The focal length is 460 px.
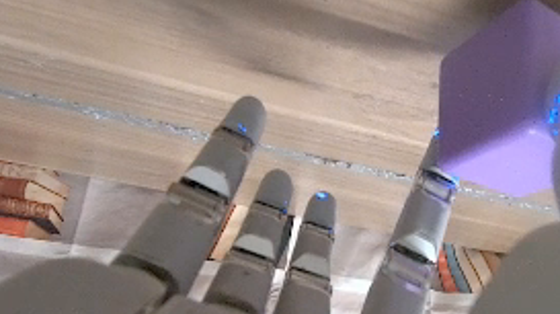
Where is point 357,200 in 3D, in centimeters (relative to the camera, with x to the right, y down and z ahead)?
(7.9, 3.9, 44.2)

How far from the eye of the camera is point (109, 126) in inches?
14.26

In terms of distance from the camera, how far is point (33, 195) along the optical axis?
0.576 m

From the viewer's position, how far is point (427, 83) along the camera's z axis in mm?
205

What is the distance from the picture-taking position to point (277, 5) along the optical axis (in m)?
0.178

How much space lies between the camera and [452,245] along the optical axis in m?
0.611

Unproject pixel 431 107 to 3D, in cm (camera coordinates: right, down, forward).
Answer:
(7.8, -2.3, 22.7)

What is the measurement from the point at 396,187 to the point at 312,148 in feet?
0.326

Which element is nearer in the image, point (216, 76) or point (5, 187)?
point (216, 76)

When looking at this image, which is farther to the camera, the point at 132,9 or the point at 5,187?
the point at 5,187

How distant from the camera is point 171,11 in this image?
0.653ft

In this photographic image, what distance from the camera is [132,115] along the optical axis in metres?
0.334

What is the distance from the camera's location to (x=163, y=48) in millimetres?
231

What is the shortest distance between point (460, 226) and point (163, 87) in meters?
0.348

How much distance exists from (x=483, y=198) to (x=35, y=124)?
0.354 m

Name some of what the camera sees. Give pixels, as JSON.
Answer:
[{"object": "purple block", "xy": [517, 95]}]

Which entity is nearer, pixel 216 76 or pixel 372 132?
pixel 216 76

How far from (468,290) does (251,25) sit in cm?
51.6
